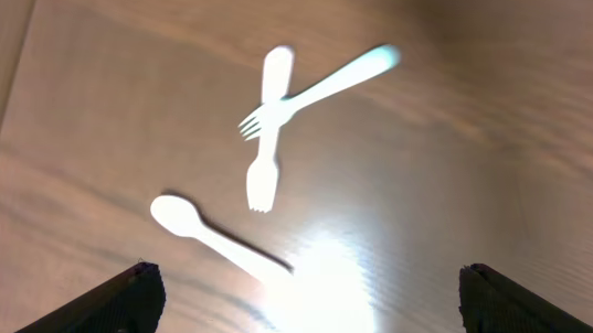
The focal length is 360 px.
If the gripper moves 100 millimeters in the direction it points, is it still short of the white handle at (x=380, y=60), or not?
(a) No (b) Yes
(b)
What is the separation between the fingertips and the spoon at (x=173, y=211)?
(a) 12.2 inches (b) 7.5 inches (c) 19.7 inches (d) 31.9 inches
(a)
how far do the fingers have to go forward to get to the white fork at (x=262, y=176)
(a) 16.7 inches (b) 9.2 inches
(b)
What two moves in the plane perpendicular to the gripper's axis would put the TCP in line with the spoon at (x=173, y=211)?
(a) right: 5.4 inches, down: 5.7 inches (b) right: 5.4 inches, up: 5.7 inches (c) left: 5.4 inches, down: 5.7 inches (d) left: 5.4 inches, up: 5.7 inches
(c)
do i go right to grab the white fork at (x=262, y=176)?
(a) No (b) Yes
(a)
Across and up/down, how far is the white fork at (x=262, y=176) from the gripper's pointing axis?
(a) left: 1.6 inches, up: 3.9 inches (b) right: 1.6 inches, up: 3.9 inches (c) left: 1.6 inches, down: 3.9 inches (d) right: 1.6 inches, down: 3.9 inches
(c)
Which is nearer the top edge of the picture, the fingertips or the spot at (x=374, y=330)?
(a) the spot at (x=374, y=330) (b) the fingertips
(b)
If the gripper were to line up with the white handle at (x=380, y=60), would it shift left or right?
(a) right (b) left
(a)
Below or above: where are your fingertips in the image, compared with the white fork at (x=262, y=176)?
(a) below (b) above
(a)
